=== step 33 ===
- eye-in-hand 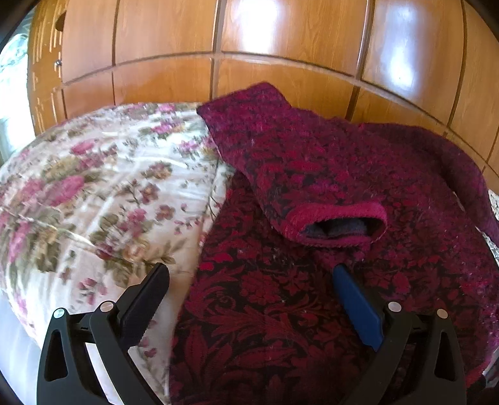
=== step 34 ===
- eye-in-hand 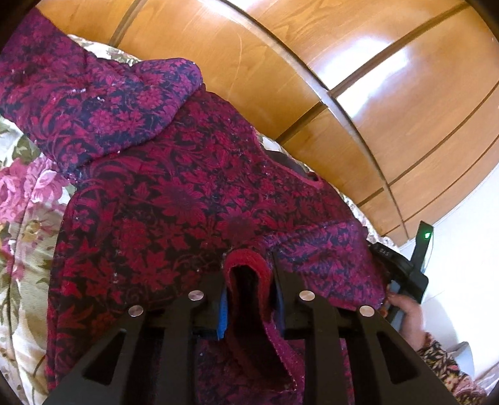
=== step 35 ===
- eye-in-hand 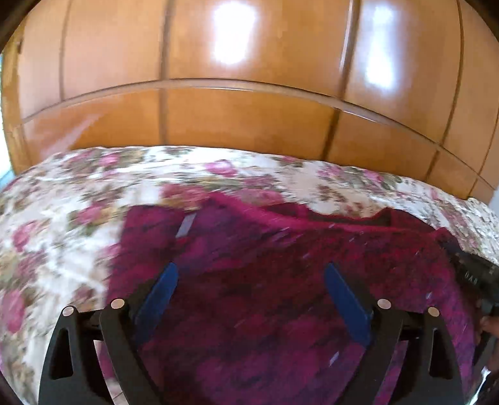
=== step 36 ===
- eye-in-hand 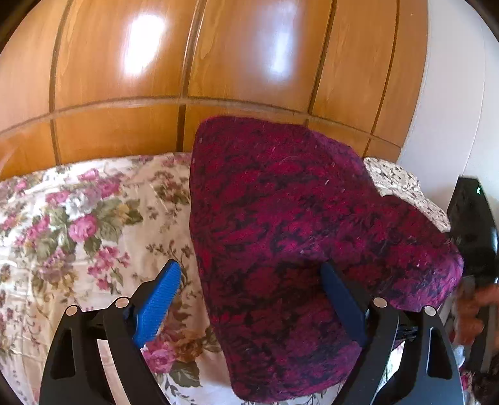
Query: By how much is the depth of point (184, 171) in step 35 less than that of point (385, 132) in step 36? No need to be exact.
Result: 0.46 m.
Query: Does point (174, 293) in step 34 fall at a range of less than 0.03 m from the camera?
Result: No.
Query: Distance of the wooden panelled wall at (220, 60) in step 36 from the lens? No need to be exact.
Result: 0.40 m.
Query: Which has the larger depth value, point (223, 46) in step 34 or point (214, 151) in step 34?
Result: Point (223, 46) in step 34.
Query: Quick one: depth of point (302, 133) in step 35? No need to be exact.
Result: 0.42 m.
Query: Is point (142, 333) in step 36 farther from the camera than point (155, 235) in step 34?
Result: No.
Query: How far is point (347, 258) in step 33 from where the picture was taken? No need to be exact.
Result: 0.11 m.
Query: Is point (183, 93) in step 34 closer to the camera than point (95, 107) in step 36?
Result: Yes.
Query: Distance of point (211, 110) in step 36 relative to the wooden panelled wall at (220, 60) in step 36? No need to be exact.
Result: 0.14 m.
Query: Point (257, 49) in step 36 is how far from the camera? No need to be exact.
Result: 0.41 m.
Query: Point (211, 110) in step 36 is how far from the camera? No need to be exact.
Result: 0.48 m.
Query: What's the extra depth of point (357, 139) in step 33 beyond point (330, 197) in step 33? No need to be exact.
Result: 0.18 m.
